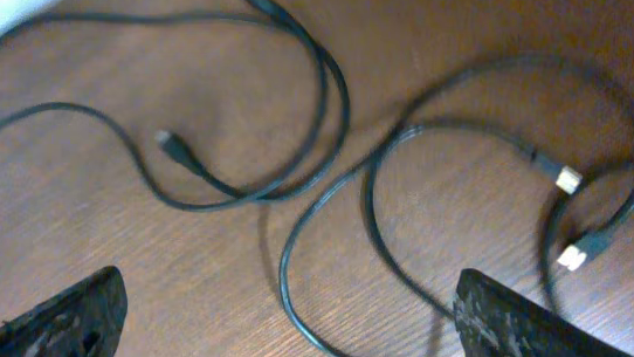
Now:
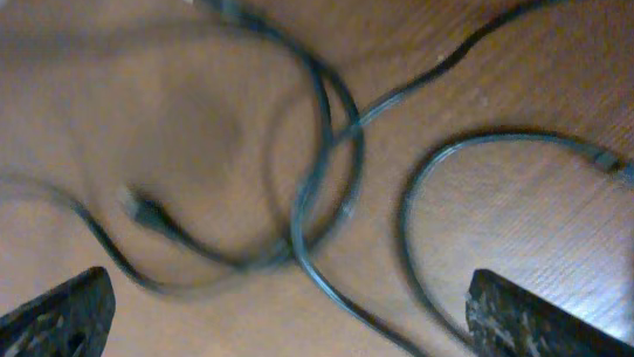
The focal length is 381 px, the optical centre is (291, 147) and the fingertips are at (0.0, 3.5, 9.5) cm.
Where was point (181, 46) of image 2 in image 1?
[219, 31]
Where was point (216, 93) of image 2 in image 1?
[241, 68]
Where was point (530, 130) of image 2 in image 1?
[475, 122]
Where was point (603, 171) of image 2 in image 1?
[525, 159]
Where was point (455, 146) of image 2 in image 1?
[418, 128]
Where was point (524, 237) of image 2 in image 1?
[462, 202]
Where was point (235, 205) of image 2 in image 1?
[245, 152]
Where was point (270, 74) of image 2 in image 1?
[285, 58]
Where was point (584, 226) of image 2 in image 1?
[507, 199]
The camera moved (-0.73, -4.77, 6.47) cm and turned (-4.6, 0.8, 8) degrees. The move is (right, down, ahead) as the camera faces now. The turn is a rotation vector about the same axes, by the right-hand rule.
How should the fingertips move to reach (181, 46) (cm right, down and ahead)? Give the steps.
In image 1: (219, 31)
Lens distortion: small
Without the rotation = (219, 31) rotated by (4.6, -0.8, -8) degrees = (193, 8)
Shift in y = 8 - 46 = -38 px
Pixels from centre = 8 - 147 = -139 px
Depth = (focal length * move down - pixels from centre * move ahead) / shift = (381 * (-4.77) - (-139) * 6.47) / (-38) = (-1817.37 - (-899.33)) / (-38) = -918.04 / (-38) = 24.2 cm
Right of the camera = (x - centre x) * depth / focal length = (181 - 291) * 24.2 / 381 = -7.0 cm
Down from the camera = (y - centre y) * depth / focal length = (46 - 147) * 24.2 / 381 = -6.4 cm
Offset = (right, down, depth) - fingertips = (-7.0, -6.4, 24.2) - (0.0, 3.5, 9.5) = (-7.0, -9.9, 14.7) cm
Between the fingers? no
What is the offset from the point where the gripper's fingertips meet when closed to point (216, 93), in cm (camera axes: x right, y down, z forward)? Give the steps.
In image 1: (241, 68)
Lens distortion: small
Without the rotation = (241, 68) rotated by (4.6, -0.8, -8) degrees = (222, 44)
Shift in y = 44 - 93 = -49 px
Pixels from centre = 44 - 147 = -103 px
Depth = (focal length * move down - pixels from centre * move ahead) / shift = (381 * (-4.77) - (-103) * 6.47) / (-49) = (-1817.37 - (-666.41)) / (-49) = -1150.96 / (-49) = 23.5 cm
Right of the camera = (x - centre x) * depth / focal length = (216 - 291) * 23.5 / 381 = -4.6 cm
Down from the camera = (y - centre y) * depth / focal length = (93 - 147) * 23.5 / 381 = -3.3 cm
Offset = (right, down, depth) - fingertips = (-4.6, -3.3, 23.5) - (0.0, 3.5, 9.5) = (-4.6, -6.8, 14.0) cm
Between the fingers? no
